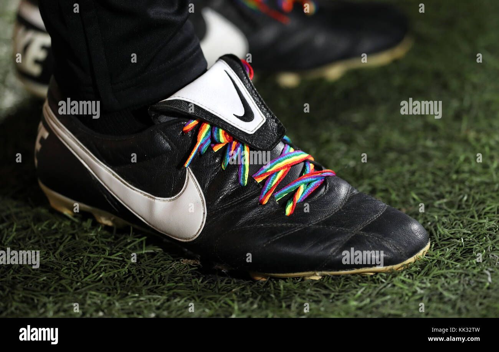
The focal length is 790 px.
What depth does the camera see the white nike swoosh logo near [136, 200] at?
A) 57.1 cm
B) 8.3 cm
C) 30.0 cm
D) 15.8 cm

A

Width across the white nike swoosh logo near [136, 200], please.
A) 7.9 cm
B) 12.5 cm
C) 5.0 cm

C

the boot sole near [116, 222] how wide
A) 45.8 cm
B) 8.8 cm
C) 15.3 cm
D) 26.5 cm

B

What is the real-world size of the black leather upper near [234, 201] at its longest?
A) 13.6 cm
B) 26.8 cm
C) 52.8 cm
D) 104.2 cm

B

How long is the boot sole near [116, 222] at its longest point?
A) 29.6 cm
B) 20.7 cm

A

